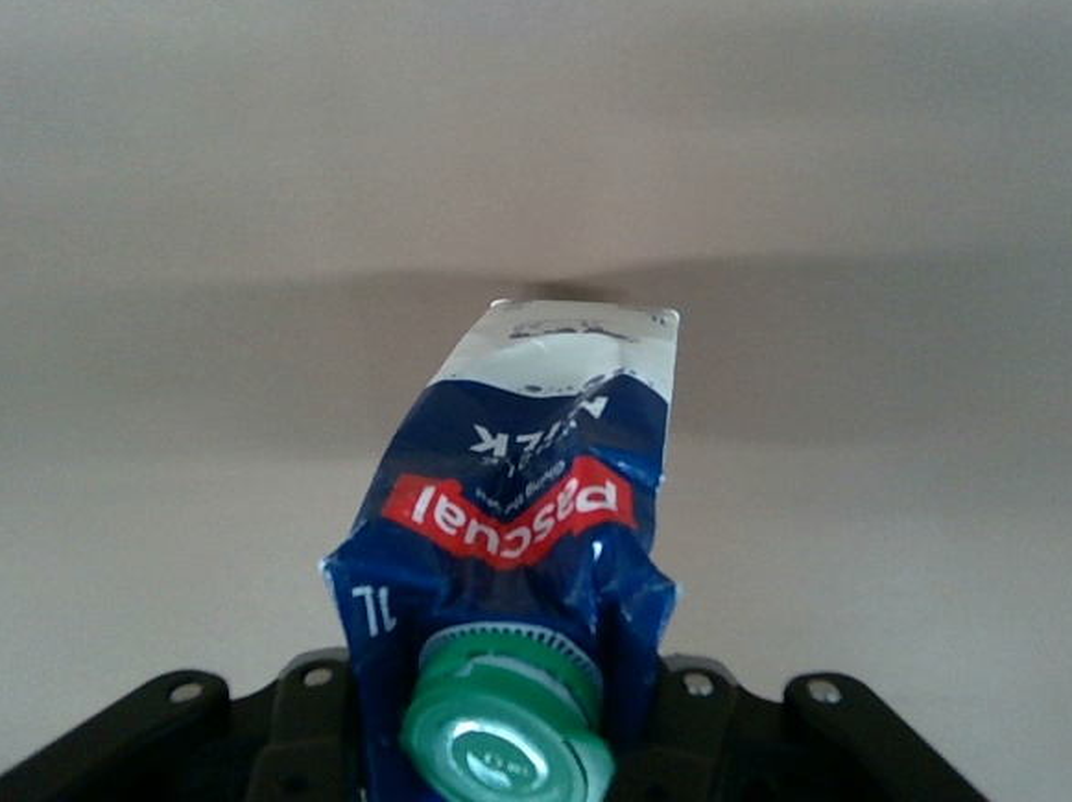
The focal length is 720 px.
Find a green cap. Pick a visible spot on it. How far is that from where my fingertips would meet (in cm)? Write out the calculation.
Where the fingertips would meet: at (516, 622), depth ≈ 16.4 cm
Green cap: at (504, 714), depth ≈ 10.5 cm
Forward = object depth - fingertip depth = 10.5 - 16.4 = -5.9 cm
Right of the fingertips ≈ 0.2 cm
Down from the fingertips ≈ -0.8 cm
Total distance = sqrt(forward^2 + right^2 + down^2) = sqrt((-5.9)^2 + 0.2^2 + (-0.8)^2) = 6.0 cm
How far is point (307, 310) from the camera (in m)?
0.318
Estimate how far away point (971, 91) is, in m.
0.273
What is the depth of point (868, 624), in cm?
42.5
